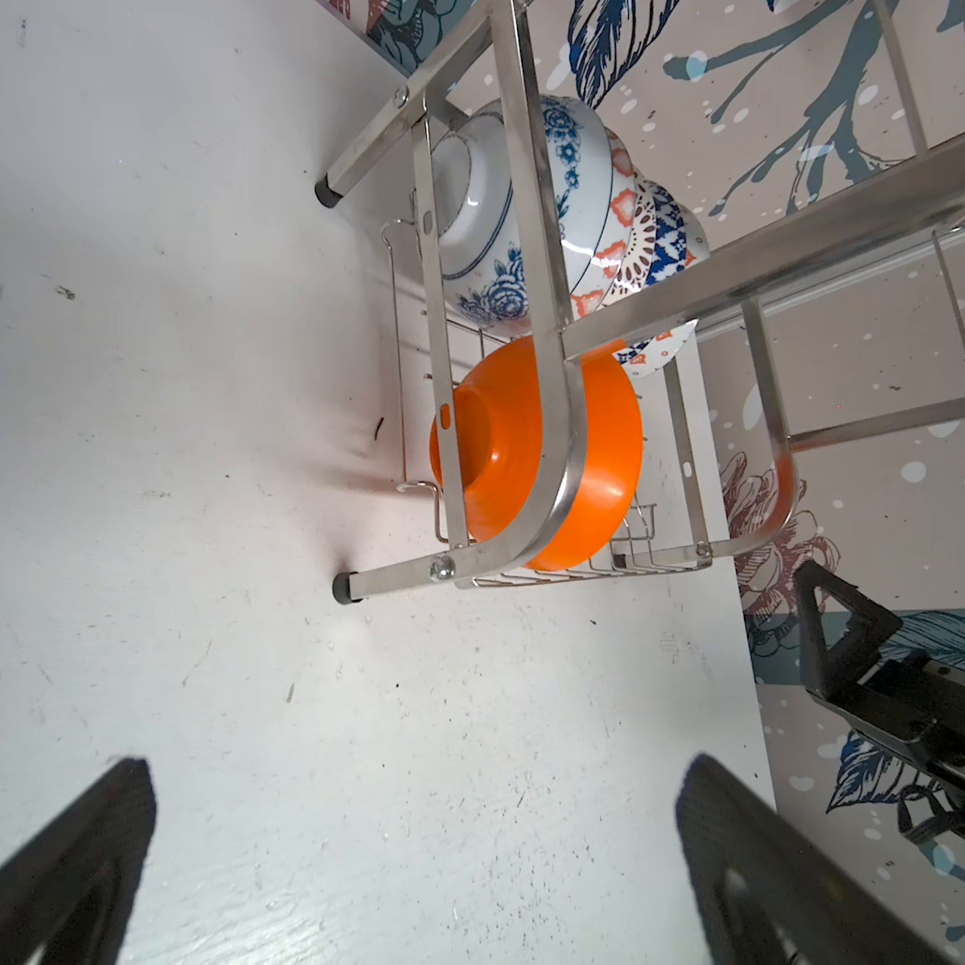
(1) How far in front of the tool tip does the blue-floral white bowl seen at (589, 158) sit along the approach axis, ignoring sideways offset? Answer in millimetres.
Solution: About 223 millimetres.
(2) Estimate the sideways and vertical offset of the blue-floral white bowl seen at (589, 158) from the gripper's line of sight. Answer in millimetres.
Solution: Right: 86 millimetres, up: 96 millimetres.
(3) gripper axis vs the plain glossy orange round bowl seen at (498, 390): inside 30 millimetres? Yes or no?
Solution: No.
